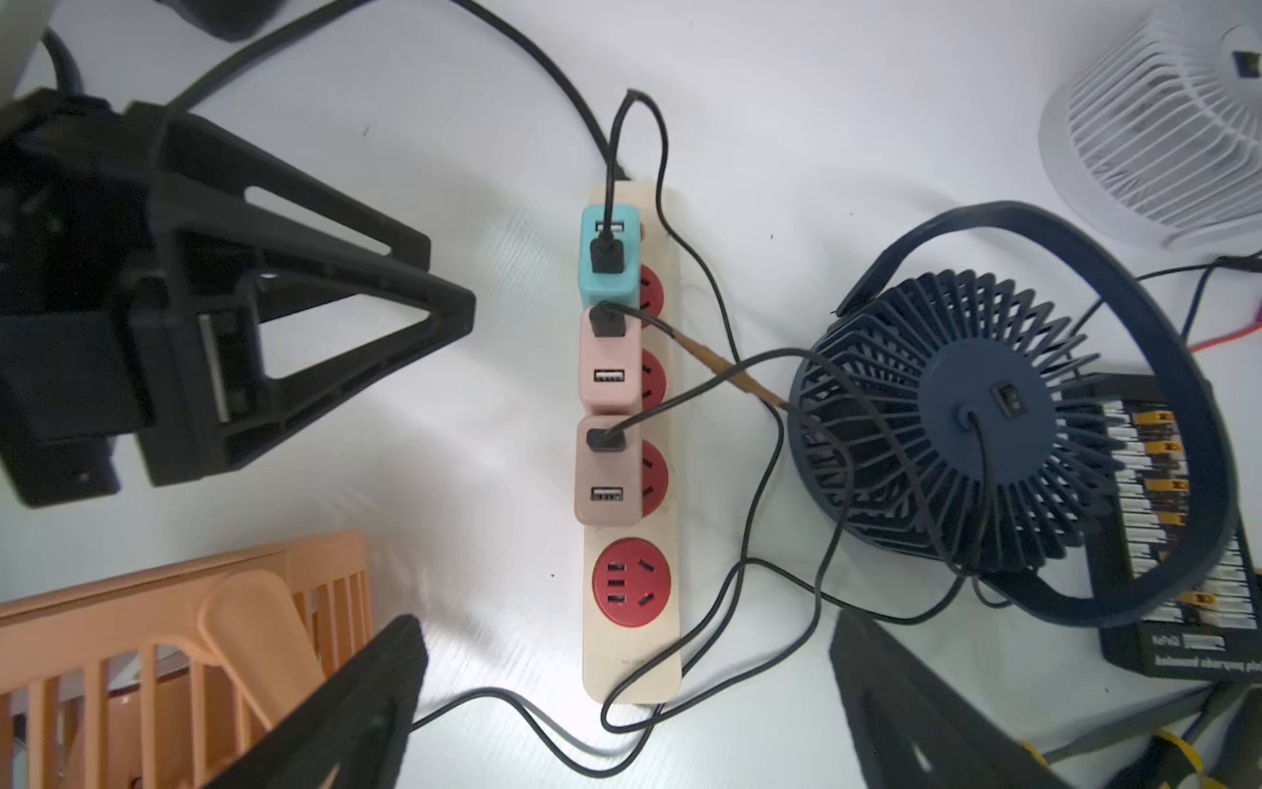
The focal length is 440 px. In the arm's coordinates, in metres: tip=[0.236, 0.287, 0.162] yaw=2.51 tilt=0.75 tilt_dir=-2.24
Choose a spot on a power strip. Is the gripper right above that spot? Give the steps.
Power strip: pixel (620, 647)
Spot straight below the gripper: (619, 578)
Error right in the picture ≈ 0.000 m
Error up in the picture ≈ -0.029 m
Picture right, in the arm's axes = (cos(yaw), sin(yaw)) = (cos(2.51), sin(2.51)) = (-0.807, 0.590)
Picture up, in the arm's axes = (-sin(yaw), cos(yaw)) = (-0.590, -0.807)
Move = error right · picture right + error up · picture up = 0.000 · (-0.807, 0.590) + (-0.029) · (-0.590, -0.807) = (0.017, 0.023) m
Target = tip + move = (0.236, 0.287) + (0.017, 0.023) = (0.253, 0.310) m
Distance to move = √(0.017² + 0.023²) = 0.029 m
Lined up (within 0.02 m)? 0.029 ≥ 0.02, so no
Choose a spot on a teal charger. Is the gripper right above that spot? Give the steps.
Teal charger: pixel (598, 286)
Spot straight below the gripper: (619, 578)
Error right in the picture ≈ -0.011 m
Error up in the picture ≈ 0.111 m
Picture right, in the arm's axes = (cos(yaw), sin(yaw)) = (cos(2.51), sin(2.51)) = (-0.807, 0.590)
Picture up, in the arm's axes = (-sin(yaw), cos(yaw)) = (-0.590, -0.807)
Move = error right · picture right + error up · picture up = -0.011 · (-0.807, 0.590) + 0.111 · (-0.590, -0.807) = (-0.057, -0.096) m
Target = tip + move = (0.236, 0.287) + (-0.057, -0.096) = (0.179, 0.191) m
Distance to move = √((-0.057)² + (-0.096)²) = 0.112 m
Lined up (within 0.02 m)? 0.112 ≥ 0.02, so no
